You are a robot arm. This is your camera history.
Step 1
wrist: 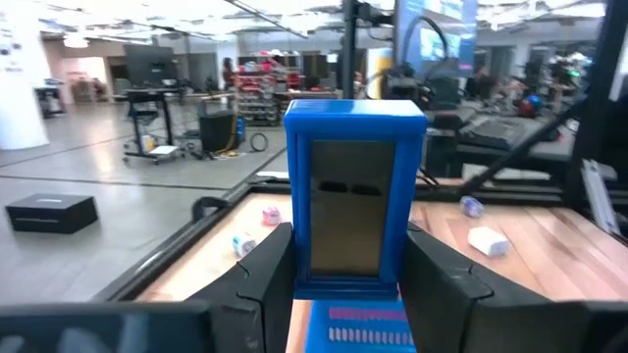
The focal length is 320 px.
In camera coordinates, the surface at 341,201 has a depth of 10 cm.
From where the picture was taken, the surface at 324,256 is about 10 cm away.
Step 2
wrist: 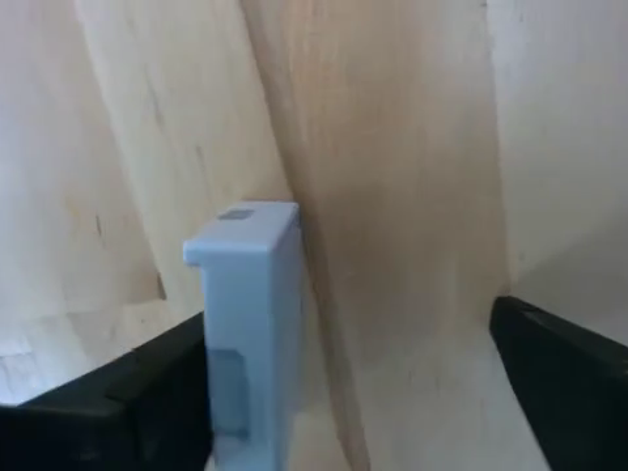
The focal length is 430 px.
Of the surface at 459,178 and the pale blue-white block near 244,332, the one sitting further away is the surface at 459,178.
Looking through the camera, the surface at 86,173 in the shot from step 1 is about 363 cm away.
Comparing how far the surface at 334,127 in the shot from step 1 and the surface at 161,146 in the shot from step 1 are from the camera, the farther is the surface at 161,146 in the shot from step 1.
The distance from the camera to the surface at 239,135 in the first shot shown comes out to 439 cm.
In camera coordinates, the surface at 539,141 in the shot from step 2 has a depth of 9 cm.
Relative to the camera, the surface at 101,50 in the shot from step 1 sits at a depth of 477 cm.
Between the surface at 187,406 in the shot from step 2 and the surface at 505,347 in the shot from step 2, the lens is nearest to the surface at 187,406 in the shot from step 2.
